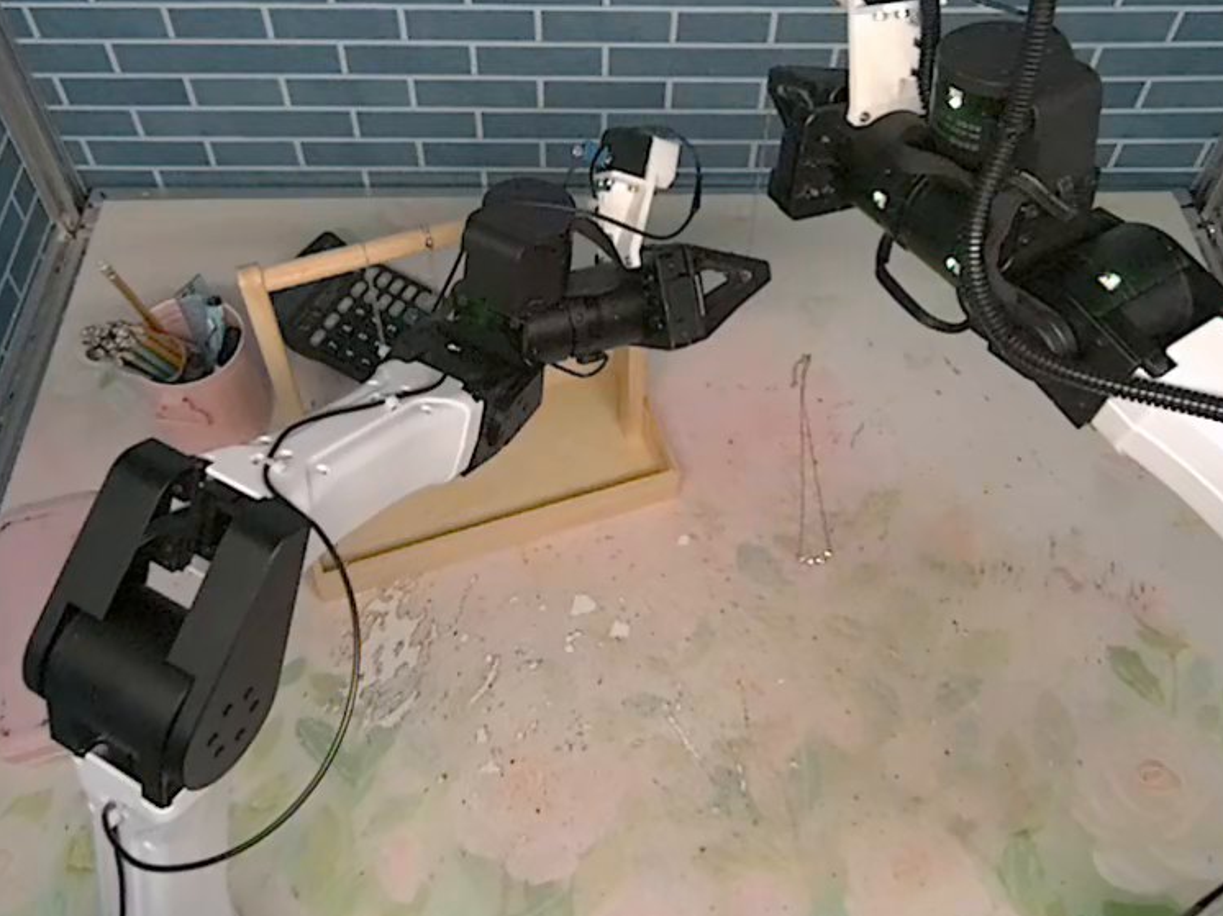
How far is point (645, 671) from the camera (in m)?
0.92
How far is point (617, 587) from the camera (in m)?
0.96
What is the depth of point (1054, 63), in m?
0.52
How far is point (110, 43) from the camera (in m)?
1.13
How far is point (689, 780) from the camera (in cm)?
86.6
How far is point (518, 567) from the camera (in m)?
0.97
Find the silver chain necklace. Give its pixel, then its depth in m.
(813, 523), 0.999 m
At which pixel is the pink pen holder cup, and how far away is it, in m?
(197, 369), 0.944 m
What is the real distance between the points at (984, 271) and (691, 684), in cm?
50.0
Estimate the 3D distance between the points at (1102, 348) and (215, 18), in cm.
86.2
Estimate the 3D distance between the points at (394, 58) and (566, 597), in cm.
52.7
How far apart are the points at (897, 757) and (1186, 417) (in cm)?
48.7
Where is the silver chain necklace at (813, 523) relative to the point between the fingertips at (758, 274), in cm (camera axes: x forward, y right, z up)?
15.1, 6.6, -20.3
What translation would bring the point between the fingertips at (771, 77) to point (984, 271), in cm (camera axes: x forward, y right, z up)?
-18.9, 6.6, -12.0
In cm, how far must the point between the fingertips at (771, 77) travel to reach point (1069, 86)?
23.4
